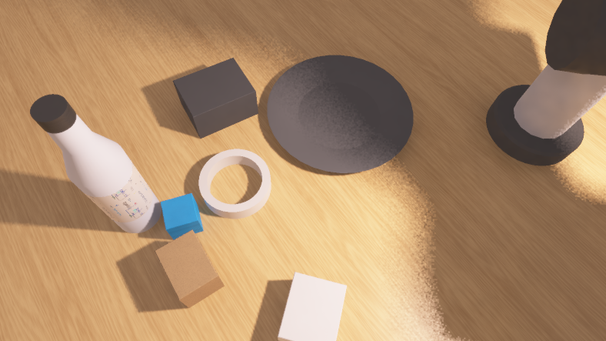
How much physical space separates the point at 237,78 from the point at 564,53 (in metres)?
0.426

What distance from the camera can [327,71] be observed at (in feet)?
2.162

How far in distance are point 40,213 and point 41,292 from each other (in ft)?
0.362

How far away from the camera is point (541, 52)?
0.714 m

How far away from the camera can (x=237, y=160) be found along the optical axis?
0.569 metres

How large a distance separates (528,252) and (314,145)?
1.089 ft

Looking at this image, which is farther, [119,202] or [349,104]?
[349,104]

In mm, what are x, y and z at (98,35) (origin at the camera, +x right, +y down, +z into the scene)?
(-364, -241, 696)

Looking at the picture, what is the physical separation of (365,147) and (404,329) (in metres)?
0.260

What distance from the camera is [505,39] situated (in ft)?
2.386

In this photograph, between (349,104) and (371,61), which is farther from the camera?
(371,61)

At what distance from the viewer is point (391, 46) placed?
708 millimetres

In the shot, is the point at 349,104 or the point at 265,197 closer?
the point at 265,197

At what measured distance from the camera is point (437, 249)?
52.6cm

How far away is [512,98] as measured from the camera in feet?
2.010

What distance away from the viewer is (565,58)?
455 mm

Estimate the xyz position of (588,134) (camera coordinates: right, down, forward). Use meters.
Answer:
(0.461, -0.058, 0.628)
